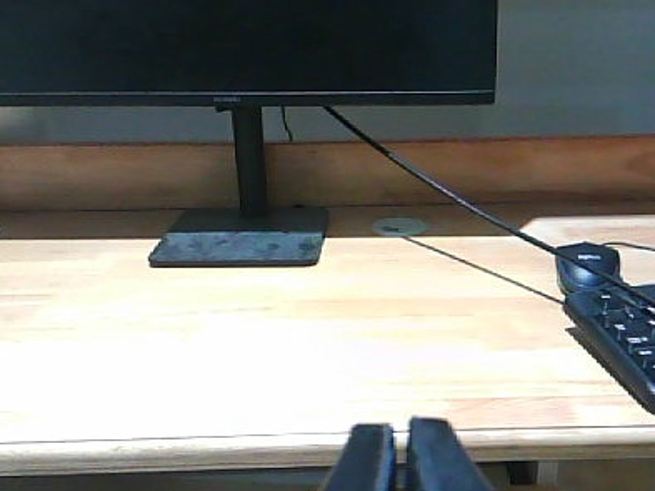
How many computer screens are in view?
Just one
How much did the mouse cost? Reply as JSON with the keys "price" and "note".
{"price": null, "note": "The photo can't show what the mouse cost."}
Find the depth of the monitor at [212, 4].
82.2 centimeters
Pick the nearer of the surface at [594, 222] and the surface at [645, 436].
The surface at [645, 436]
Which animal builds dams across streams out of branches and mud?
The beaver
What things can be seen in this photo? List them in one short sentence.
There is a monitor on a stand, a keyboard, a mouse, some cables and a wooden desk, with gripper fingers at the bottom edge.
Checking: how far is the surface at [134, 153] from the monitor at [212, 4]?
26.4 centimeters
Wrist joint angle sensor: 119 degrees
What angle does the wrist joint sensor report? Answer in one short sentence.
The wrist joint sensor reports 119 degrees.
